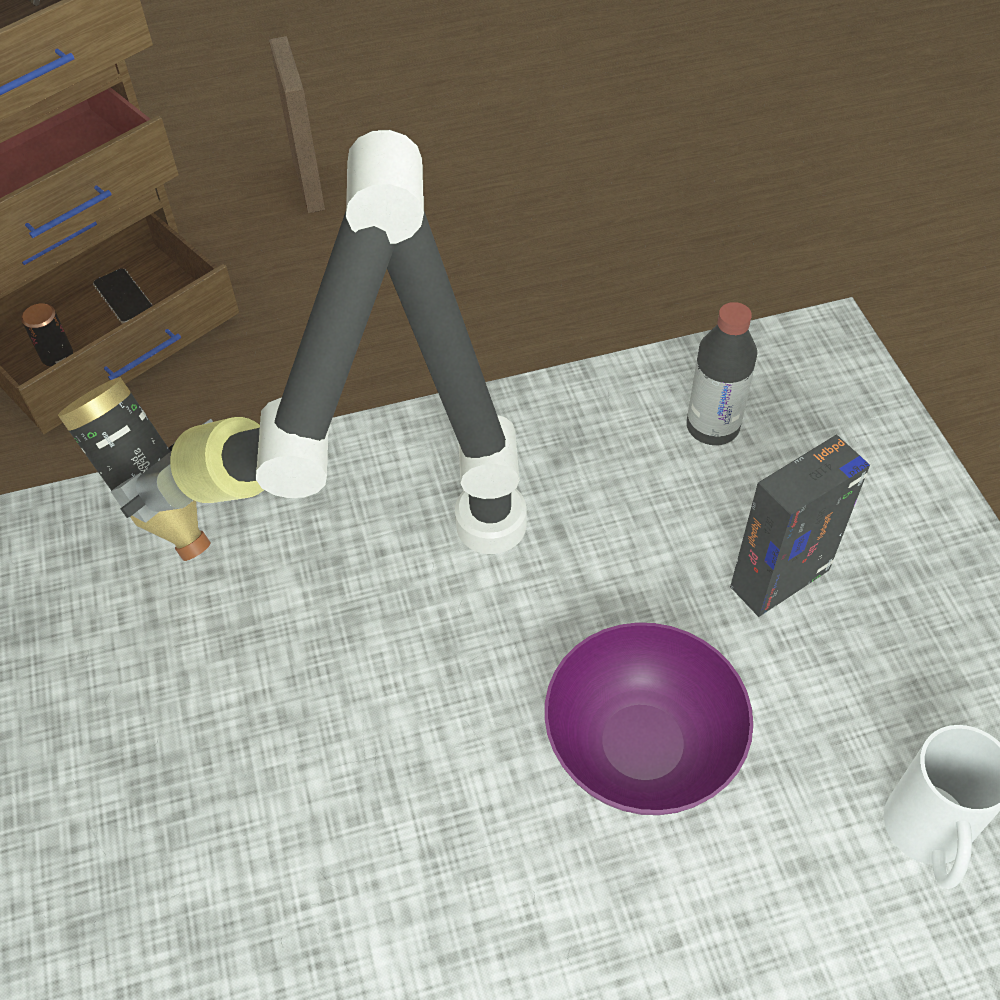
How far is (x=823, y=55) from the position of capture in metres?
3.014

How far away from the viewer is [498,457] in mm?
1041

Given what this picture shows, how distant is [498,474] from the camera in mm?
1048

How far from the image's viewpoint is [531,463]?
120.9 cm

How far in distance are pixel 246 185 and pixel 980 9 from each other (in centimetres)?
197.3

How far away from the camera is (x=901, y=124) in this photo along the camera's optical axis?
284.6 centimetres

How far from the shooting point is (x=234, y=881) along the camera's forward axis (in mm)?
965

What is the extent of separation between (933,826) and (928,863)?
7.0 cm

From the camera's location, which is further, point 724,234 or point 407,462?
point 724,234

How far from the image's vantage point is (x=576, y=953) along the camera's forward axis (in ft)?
3.041

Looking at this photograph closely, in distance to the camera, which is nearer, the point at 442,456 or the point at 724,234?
the point at 442,456

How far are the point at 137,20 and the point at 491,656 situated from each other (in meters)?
1.425

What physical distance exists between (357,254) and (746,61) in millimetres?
2490

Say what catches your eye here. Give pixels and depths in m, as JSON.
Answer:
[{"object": "mug", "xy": [937, 819], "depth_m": 0.899}, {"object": "bottle", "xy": [129, 455], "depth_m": 1.028}]

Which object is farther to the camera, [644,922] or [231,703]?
[231,703]

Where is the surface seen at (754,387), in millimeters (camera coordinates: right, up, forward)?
(272, 120, 1263)

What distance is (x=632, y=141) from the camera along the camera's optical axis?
2828 millimetres

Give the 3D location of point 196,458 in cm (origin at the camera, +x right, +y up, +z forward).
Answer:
(-24.0, 3.3, 93.7)
